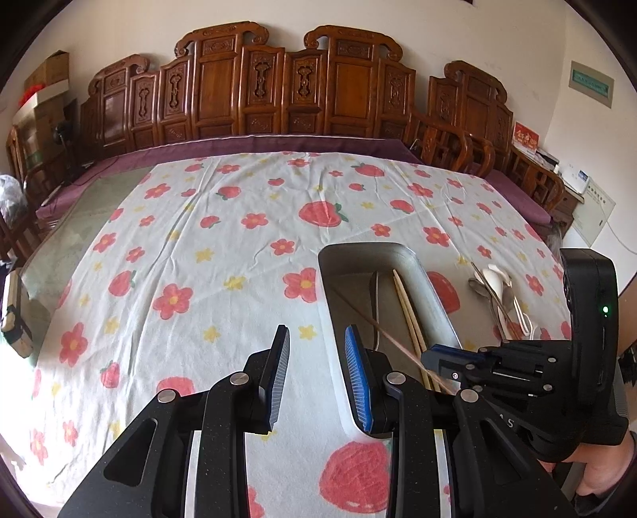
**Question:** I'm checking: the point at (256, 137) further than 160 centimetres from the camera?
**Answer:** no

